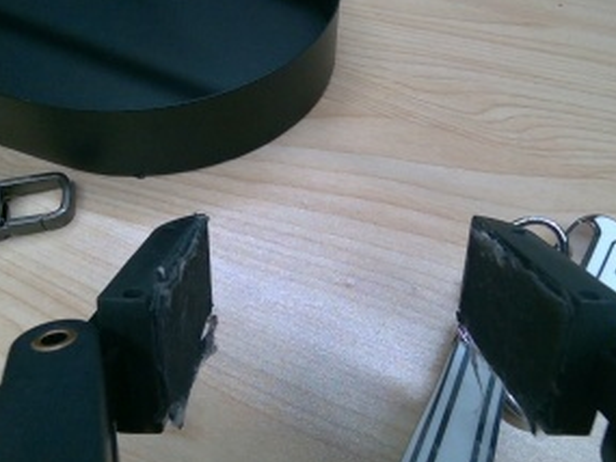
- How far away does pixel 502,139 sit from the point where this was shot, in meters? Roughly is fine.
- Around 0.18 m
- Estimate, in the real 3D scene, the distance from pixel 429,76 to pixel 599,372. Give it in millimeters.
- Around 163 mm
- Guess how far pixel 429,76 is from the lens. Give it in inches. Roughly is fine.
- Around 8 in
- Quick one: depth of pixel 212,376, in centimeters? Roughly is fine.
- Around 13 cm
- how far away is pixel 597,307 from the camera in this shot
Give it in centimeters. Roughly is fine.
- Around 7 cm
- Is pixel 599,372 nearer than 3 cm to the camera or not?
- No
